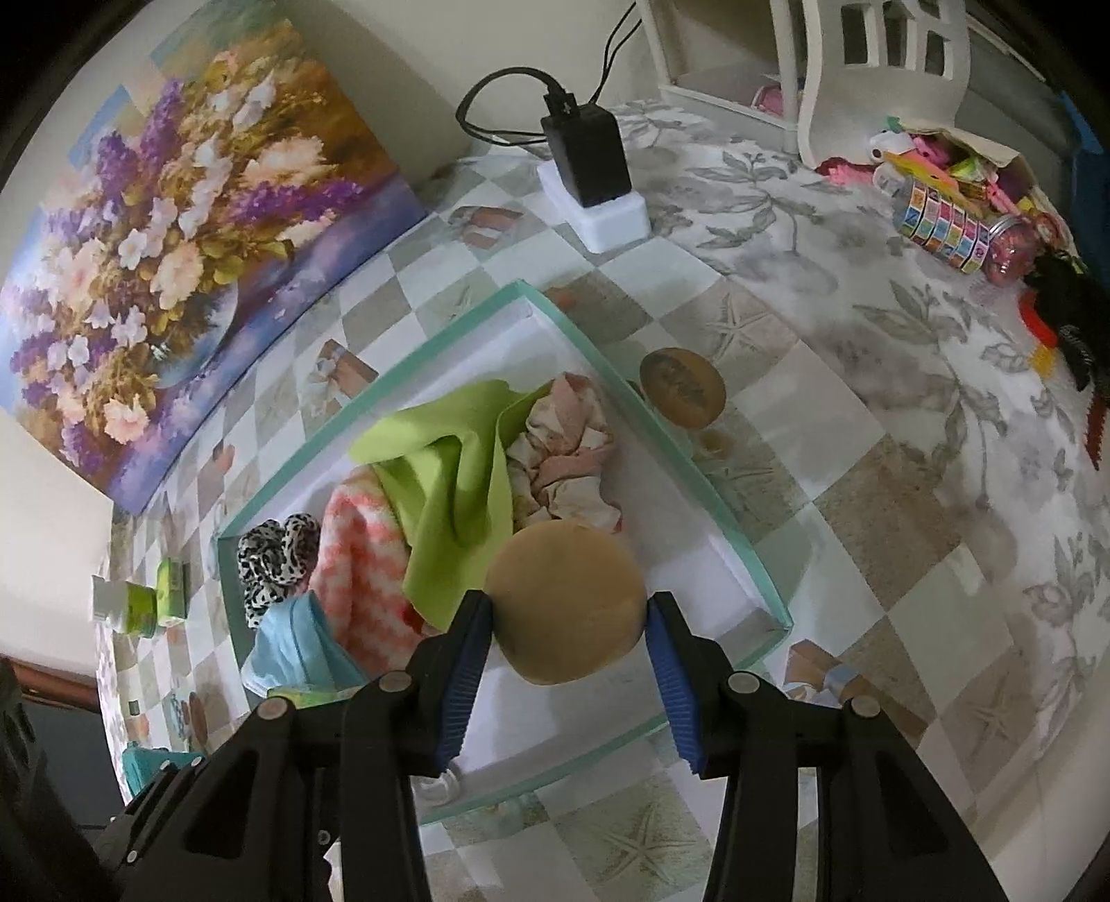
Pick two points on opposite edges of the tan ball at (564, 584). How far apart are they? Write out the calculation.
Real span ≈ 4.7 cm
Edge pixels: (550, 520), (584, 676)
Span in pixels = √((584 − 550)² + (676 − 520)²) = 160 px
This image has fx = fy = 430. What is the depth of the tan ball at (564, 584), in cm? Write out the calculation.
Distance from the camera = focal length × real span / span in pixels = 430 × 4.7 / 160 = 12.6 cm
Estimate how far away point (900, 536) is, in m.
0.157
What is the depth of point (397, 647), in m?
0.197
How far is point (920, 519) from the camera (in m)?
0.155
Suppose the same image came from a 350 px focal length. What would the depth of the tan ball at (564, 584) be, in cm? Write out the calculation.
Distance from the camera = focal length × real span / span in pixels = 350 × 4.7 / 160 = 10.3 cm
